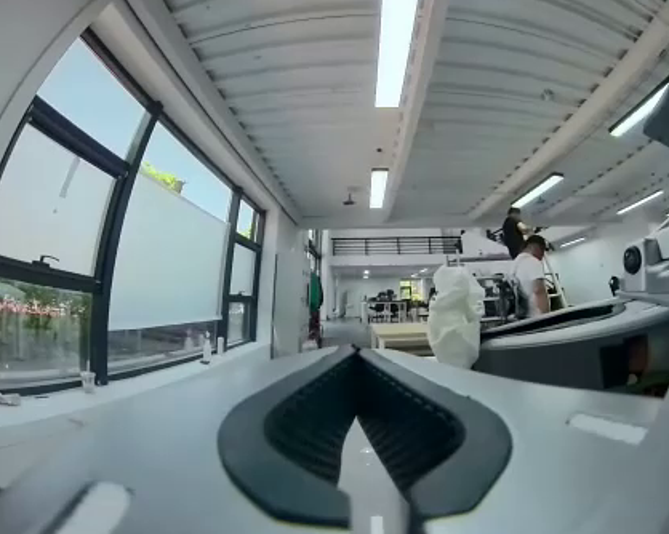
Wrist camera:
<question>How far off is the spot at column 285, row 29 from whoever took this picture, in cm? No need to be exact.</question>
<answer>About 124cm from the camera.</answer>
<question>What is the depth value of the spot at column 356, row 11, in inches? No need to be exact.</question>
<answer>The depth is 43in.</answer>
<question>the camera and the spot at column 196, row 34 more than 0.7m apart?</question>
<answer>Yes</answer>
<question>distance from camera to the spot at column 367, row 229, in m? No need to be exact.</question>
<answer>4.99m or so.</answer>
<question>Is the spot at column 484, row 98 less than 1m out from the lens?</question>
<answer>No</answer>
